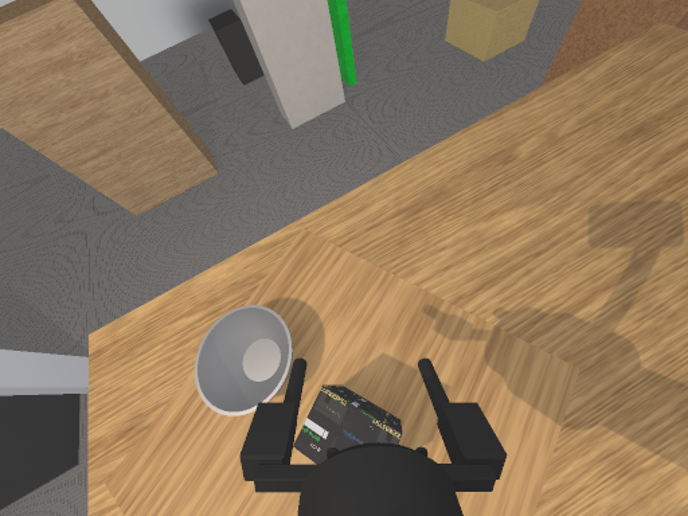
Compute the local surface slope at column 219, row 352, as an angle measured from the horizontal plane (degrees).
58°
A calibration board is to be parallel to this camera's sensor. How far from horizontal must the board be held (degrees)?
28°
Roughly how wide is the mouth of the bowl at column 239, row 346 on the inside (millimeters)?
115 millimeters
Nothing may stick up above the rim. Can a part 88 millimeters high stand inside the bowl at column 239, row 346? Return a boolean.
False
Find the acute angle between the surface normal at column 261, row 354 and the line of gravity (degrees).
0°
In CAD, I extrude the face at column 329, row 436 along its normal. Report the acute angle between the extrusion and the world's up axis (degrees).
0°
